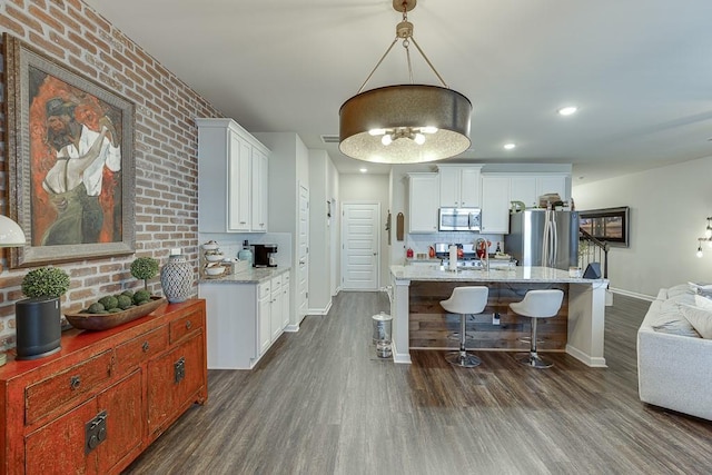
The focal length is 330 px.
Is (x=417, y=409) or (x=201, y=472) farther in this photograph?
(x=417, y=409)

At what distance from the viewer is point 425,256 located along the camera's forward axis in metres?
6.08

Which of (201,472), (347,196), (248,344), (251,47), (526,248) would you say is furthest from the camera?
(347,196)

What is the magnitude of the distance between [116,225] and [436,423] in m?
2.65

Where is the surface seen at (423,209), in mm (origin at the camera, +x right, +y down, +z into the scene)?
(1183, -489, 5770)

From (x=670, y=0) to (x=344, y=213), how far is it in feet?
19.4

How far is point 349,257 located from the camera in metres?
7.44

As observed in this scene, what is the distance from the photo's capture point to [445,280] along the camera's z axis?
346 cm

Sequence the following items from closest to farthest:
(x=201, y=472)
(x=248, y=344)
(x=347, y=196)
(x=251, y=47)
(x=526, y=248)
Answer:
(x=201, y=472), (x=251, y=47), (x=248, y=344), (x=526, y=248), (x=347, y=196)

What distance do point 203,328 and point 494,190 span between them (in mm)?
5100

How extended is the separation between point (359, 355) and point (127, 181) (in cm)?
271

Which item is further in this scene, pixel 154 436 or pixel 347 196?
pixel 347 196

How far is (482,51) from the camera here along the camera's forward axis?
2477mm

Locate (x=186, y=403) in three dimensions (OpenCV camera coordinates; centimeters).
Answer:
(-121, 118, 235)

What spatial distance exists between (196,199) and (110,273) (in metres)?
1.28

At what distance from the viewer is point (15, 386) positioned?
1228 mm

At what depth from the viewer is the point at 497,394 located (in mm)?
2781

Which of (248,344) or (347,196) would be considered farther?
(347,196)

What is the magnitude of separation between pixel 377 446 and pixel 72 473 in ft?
5.18

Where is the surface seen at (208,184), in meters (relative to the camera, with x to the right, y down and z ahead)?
(-1.50, -0.54, 3.34)

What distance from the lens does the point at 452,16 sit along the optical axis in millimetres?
2061

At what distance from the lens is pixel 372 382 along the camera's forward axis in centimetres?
300

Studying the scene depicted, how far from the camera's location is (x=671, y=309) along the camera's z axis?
2.97 meters
